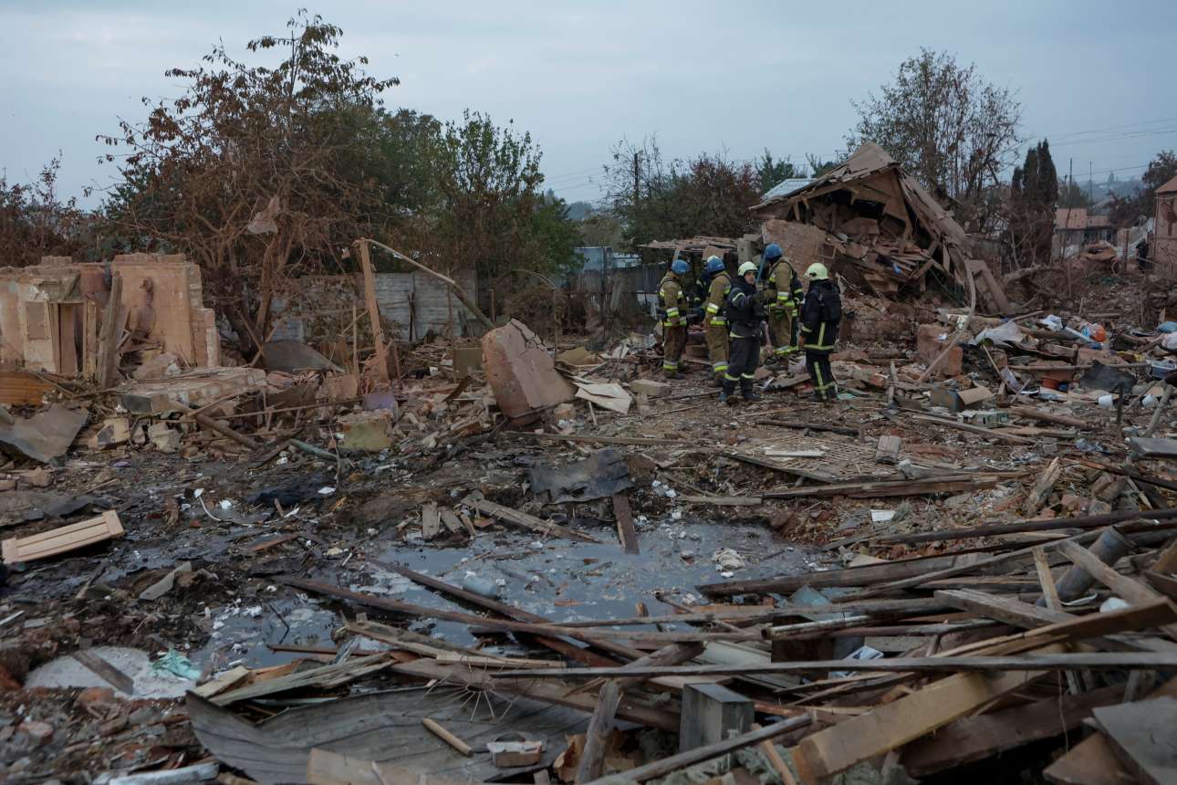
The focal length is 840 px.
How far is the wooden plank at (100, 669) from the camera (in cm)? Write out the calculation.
Edge pixels: (76, 652), (134, 692)
True span ~ 41.5 cm
Span in the image = sqrt((134 - 76)**2 + (692 - 652)**2) = 70 px
Distance = focal length * true span / span in the image = 840 * 41.5 / 70 = 498.0 cm
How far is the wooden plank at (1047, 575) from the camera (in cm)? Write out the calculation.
Edge pixels: (1035, 547), (1055, 610)
True span ~ 29.4 cm
Span in the image = sqrt((1055 - 1035)**2 + (610 - 547)**2) = 66 px
Distance = focal length * true span / span in the image = 840 * 29.4 / 66 = 374.2 cm
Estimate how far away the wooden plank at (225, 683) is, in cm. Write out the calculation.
Edge pixels: (196, 694), (249, 669)
True span ~ 31.4 cm
Span in the image = sqrt((249 - 196)**2 + (694 - 669)**2) = 59 px
Distance = focal length * true span / span in the image = 840 * 31.4 / 59 = 447.1 cm
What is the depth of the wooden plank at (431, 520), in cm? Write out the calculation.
Edge pixels: (430, 502), (431, 539)
True span ~ 32.9 cm
Span in the image = sqrt((431 - 430)**2 + (539 - 502)**2) = 37 px
Distance = focal length * true span / span in the image = 840 * 32.9 / 37 = 746.9 cm
